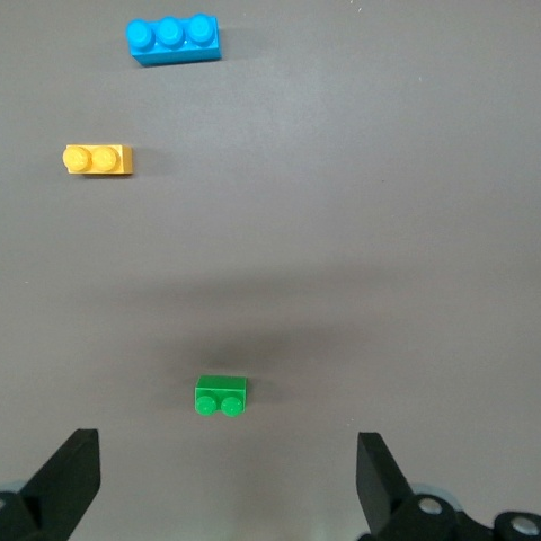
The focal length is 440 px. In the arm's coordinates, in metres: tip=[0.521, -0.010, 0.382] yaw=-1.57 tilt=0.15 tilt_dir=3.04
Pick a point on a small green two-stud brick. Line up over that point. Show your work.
Small green two-stud brick: at (223, 393)
Where the gripper would land: (254, 251)
Error right in the picture ~ -0.039 m
Error up in the picture ~ -0.169 m
Picture right, in the arm's axes = (cos(yaw), sin(yaw)) = (cos(-1.57), sin(-1.57)) = (0.001, -1.000)
Picture up, in the arm's axes = (-sin(yaw), cos(yaw)) = (1.000, 0.001)
Move = error right * picture right + error up * picture up = -0.039 * (0.001, -1.000) + (-0.169) * (1.000, 0.001) = (-0.169, 0.039) m
Target = tip + move = (0.521, -0.010) + (-0.169, 0.039) = (0.352, 0.029) m
Length of the move = sqrt((-0.169)**2 + 0.039**2) = 0.173 m
Already lined up (within 0.02 m)? 0.173 >= 0.02, so no
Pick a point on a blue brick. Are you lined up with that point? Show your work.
Blue brick: at (170, 40)
Where the gripper would land: (254, 251)
Error right in the picture ~ -0.080 m
Error up in the picture ~ 0.229 m
Picture right, in the arm's axes = (cos(yaw), sin(yaw)) = (cos(-1.57), sin(-1.57)) = (0.001, -1.000)
Picture up, in the arm's axes = (-sin(yaw), cos(yaw)) = (1.000, 0.001)
Move = error right * picture right + error up * picture up = -0.080 * (0.001, -1.000) + 0.229 * (1.000, 0.001) = (0.229, 0.080) m
Target = tip + move = (0.521, -0.010) + (0.229, 0.080) = (0.750, 0.070) m
Length of the move = sqrt(0.229**2 + 0.080**2) = 0.243 m
Lined up (within 0.02 m)? 0.243 >= 0.02, so no
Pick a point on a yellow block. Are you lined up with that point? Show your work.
Yellow block: at (82, 158)
Where the gripper would land: (254, 251)
Error right in the picture ~ -0.182 m
Error up in the picture ~ 0.114 m
Picture right, in the arm's axes = (cos(yaw), sin(yaw)) = (cos(-1.57), sin(-1.57)) = (0.001, -1.000)
Picture up, in the arm's axes = (-sin(yaw), cos(yaw)) = (1.000, 0.001)
Move = error right * picture right + error up * picture up = -0.182 * (0.001, -1.000) + 0.114 * (1.000, 0.001) = (0.114, 0.182) m
Target = tip + move = (0.521, -0.010) + (0.114, 0.182) = (0.635, 0.172) m
Length of the move = sqrt(0.114**2 + 0.182**2) = 0.215 m
Lined up (within 0.02 m)? 0.215 >= 0.02, so no
